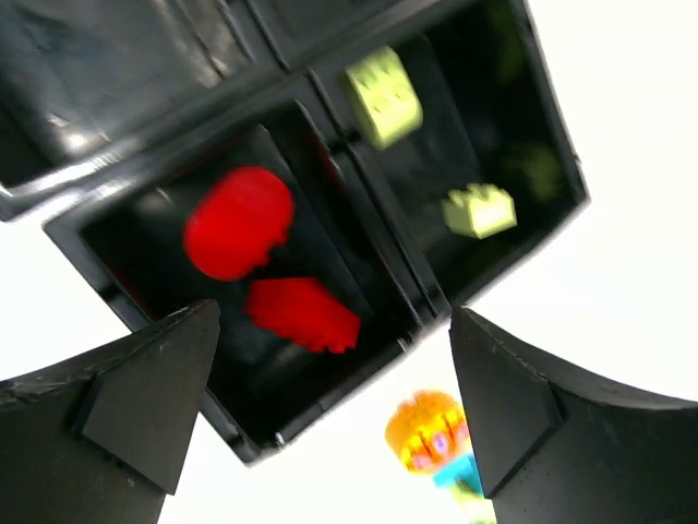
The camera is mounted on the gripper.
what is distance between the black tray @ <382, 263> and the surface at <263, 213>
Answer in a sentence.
It comes to 6.8 centimetres.
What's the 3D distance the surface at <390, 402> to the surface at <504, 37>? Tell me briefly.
approx 24.9 centimetres
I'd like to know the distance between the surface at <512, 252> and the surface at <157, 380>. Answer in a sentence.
It's about 24.1 centimetres.
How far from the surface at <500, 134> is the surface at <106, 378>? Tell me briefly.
Estimated: 26.0 centimetres.
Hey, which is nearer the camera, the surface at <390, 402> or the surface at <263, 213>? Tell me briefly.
The surface at <263, 213>, by the look of it.
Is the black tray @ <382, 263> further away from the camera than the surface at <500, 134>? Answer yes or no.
No
